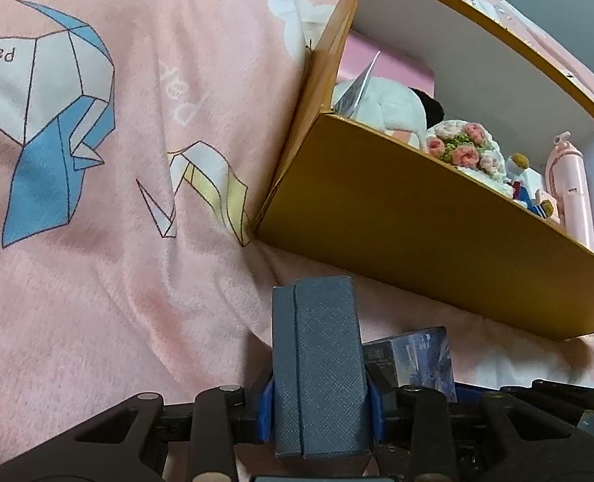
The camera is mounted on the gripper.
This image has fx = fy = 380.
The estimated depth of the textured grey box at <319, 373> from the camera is 12 centimeters.
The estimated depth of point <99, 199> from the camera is 15 centimeters.
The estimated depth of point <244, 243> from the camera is 21 centimeters.
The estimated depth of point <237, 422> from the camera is 9 centimeters.
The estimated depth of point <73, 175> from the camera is 14 centimeters.
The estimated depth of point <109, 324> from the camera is 13 centimeters.
